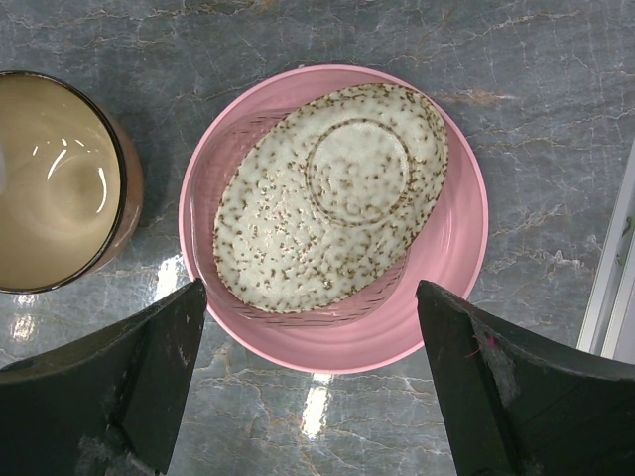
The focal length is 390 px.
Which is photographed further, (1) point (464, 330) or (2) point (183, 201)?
(2) point (183, 201)

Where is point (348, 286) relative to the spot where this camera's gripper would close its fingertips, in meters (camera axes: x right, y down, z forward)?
(0.023, 0.010, 0.102)

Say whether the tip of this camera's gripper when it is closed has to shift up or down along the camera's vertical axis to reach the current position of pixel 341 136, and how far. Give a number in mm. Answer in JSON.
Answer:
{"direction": "up", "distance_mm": 85}

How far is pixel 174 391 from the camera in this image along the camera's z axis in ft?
0.383

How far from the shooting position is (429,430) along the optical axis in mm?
280

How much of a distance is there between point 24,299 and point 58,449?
294 mm

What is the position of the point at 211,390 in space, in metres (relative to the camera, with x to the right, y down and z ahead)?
(-0.078, 0.114, 0.290)

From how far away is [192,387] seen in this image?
0.953 feet

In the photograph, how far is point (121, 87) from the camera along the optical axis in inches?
11.15

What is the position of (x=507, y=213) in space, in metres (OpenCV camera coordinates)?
(0.133, -0.018, 0.269)

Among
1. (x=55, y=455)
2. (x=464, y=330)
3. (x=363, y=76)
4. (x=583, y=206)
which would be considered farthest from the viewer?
(x=583, y=206)

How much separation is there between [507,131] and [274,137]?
16.0 cm

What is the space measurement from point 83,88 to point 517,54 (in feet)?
1.022

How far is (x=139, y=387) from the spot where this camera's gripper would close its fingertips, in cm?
7.0

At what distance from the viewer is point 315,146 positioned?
0.813 feet

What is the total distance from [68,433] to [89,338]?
0.030 m

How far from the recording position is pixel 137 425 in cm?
9.3

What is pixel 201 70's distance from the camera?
0.914 ft

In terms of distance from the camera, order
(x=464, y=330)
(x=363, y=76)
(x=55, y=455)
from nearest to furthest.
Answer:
1. (x=55, y=455)
2. (x=464, y=330)
3. (x=363, y=76)

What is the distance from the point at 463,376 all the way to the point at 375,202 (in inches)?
6.03

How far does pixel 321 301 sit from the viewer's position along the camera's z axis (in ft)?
0.838

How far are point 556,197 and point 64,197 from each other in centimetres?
34.5

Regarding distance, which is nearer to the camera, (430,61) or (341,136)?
(341,136)

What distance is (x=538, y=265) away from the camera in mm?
269

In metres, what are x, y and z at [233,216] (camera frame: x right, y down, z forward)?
(-0.056, -0.015, 0.263)

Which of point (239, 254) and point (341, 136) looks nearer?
point (341, 136)

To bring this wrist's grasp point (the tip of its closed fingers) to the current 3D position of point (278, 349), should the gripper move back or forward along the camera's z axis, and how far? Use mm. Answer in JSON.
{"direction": "forward", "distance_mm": 111}
